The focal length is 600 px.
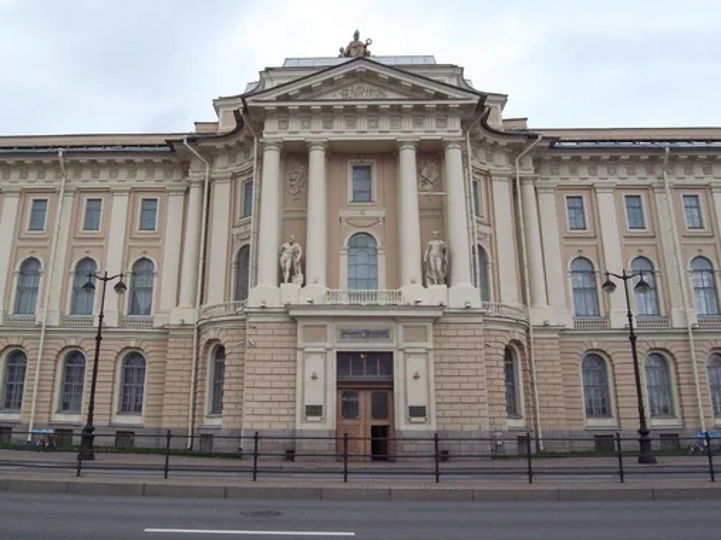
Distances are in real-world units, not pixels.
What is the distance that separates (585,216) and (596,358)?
767 centimetres

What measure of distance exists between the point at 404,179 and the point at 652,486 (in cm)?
1657

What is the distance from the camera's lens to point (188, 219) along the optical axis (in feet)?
102

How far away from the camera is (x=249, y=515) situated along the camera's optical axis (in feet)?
35.9

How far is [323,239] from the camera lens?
26356 mm

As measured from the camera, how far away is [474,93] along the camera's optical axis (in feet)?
89.2

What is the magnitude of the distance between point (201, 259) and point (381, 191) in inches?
382

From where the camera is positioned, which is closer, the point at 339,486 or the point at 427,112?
the point at 339,486

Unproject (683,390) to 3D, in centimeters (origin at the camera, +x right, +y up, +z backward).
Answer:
(1595, -593, -3037)

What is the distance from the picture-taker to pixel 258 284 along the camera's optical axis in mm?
25845

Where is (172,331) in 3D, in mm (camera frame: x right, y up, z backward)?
(-9362, -3077, -29514)

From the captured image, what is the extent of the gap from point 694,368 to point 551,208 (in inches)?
414

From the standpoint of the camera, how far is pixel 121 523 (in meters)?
9.70

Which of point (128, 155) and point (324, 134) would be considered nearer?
point (324, 134)

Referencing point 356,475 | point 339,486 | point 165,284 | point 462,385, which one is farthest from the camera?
point 165,284

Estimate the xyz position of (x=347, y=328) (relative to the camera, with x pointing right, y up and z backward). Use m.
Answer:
(-0.54, -2.45, -24.99)

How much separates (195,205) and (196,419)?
36.2 feet

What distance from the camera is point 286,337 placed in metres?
25.1

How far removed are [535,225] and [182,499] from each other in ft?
77.3

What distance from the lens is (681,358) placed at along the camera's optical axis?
3072 centimetres

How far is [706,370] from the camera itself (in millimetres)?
30620

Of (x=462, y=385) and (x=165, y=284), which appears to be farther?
(x=165, y=284)

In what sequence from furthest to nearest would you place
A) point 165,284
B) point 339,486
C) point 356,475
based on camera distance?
1. point 165,284
2. point 356,475
3. point 339,486
